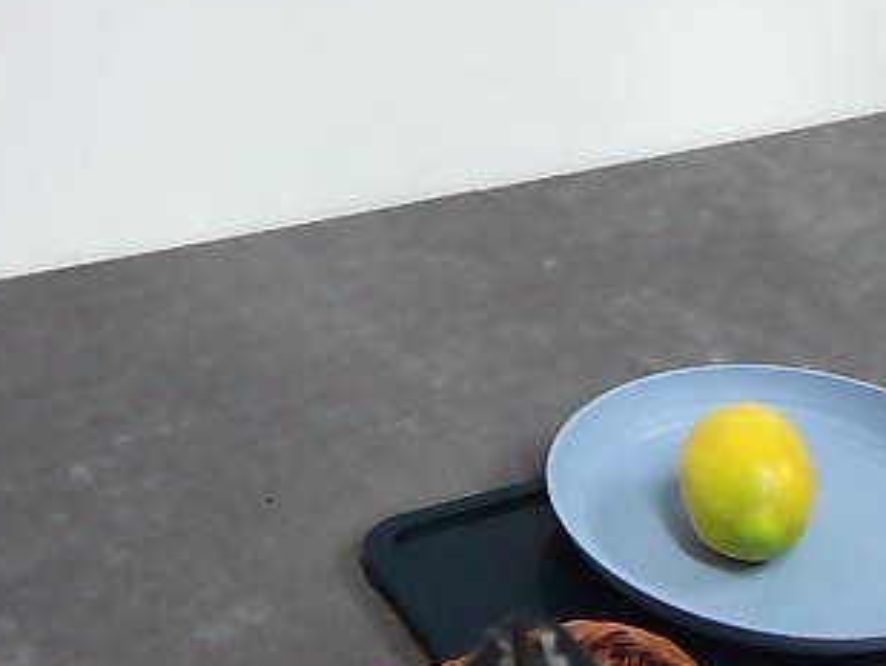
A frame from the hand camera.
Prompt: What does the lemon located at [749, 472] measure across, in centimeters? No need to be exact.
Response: approximately 5cm

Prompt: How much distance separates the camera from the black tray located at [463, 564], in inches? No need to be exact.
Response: approximately 21in

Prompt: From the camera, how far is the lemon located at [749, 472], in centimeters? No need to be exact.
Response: approximately 52cm

